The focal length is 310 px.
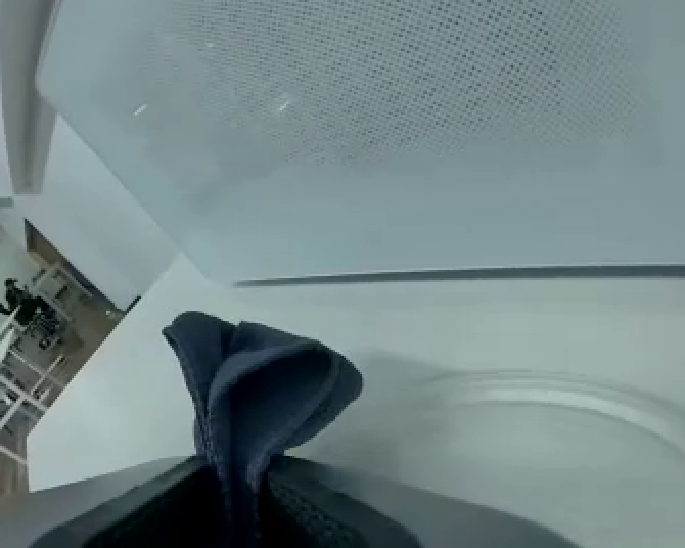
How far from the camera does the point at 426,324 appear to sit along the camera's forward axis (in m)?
0.182

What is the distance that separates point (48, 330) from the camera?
10.973ft

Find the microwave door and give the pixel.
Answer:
(442, 13)

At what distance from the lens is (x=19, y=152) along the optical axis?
1048 millimetres

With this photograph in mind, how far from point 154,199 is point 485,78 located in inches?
8.93

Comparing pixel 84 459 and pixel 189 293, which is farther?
pixel 189 293

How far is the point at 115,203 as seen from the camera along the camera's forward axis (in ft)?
3.760

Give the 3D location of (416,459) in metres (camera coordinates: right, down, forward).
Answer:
(0.037, 0.080, 0.129)

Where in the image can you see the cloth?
(248, 401)

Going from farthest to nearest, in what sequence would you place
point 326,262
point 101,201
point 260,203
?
point 101,201
point 326,262
point 260,203

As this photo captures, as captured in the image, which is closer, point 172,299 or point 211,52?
point 211,52

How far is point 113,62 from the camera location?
125 mm

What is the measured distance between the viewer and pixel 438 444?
13.0 cm

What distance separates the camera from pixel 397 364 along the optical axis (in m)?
0.170

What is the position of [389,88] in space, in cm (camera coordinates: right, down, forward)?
(2.1, -7.0, 11.6)

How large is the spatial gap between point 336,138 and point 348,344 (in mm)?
119

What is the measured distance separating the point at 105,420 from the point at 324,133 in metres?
0.329

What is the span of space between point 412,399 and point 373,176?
4.26 inches

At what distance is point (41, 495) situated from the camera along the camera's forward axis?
0.040m
